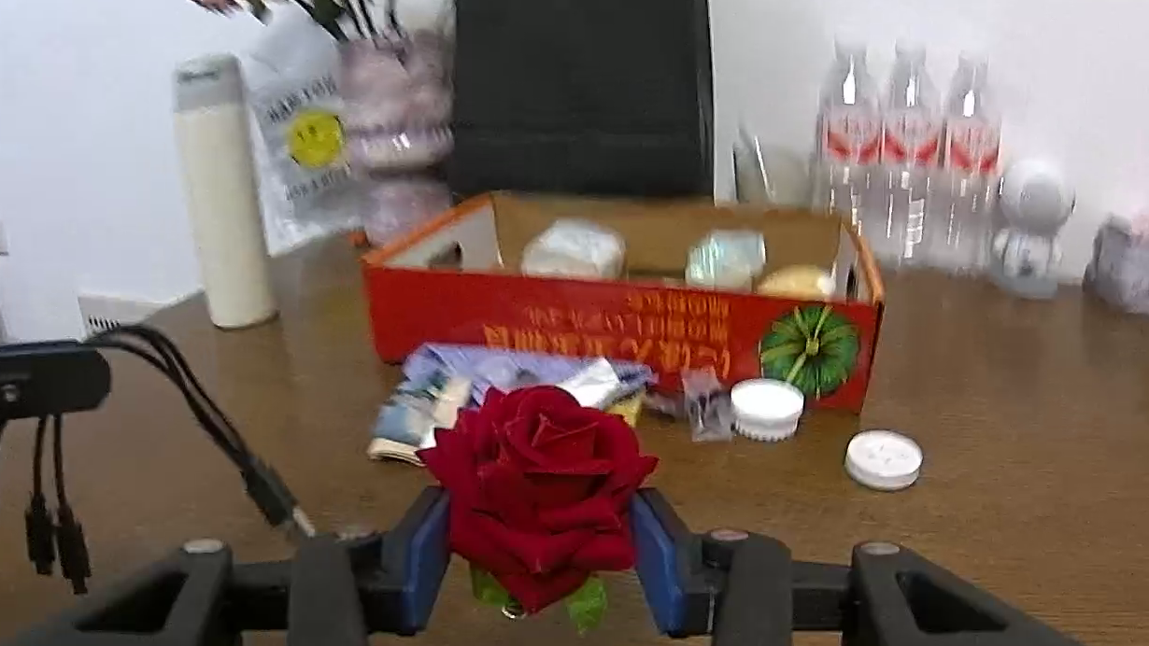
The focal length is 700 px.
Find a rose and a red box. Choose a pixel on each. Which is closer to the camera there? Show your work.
Rose: at (541, 476), depth: about 13.0 cm
Red box: at (447, 283), depth: about 42.9 cm
Compare the depths: 13.0 < 42.9
Closer: rose
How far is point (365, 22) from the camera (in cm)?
65.8
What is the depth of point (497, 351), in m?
0.423
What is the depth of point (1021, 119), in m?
0.564
